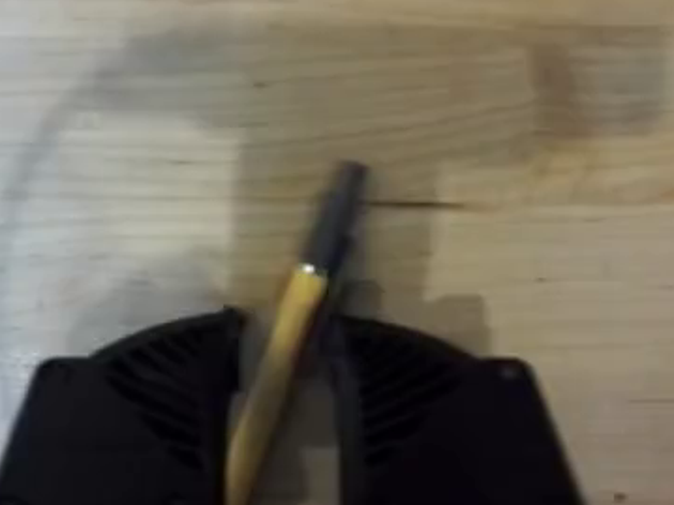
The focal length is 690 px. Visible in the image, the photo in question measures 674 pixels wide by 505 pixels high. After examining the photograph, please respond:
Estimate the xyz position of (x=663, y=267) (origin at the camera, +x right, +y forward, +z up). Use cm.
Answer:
(9.8, 21.7, -0.5)

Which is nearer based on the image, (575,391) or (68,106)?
(68,106)

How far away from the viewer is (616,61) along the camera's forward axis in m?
0.207

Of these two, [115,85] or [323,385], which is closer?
[115,85]

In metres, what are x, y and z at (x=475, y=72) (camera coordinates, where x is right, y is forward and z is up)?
(0.039, 0.204, 0.052)

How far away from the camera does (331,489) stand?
0.215 meters

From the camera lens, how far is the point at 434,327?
0.213m

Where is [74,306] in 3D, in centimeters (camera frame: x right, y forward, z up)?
(-8.0, 20.2, -1.6)

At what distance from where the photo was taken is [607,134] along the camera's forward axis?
21.0cm

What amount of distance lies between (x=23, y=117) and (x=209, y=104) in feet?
0.178

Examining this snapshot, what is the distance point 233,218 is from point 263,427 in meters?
0.065

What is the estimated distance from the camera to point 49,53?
192 millimetres

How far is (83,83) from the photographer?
0.637 feet

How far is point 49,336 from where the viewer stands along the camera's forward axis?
20.2cm

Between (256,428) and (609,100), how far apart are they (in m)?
0.143

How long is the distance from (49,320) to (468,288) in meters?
0.127

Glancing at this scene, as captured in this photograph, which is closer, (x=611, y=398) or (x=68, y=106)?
(x=68, y=106)

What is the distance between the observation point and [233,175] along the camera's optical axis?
201 millimetres

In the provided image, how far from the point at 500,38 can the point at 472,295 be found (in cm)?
7.5

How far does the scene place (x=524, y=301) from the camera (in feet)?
0.702

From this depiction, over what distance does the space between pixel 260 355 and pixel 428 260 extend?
6.0 centimetres
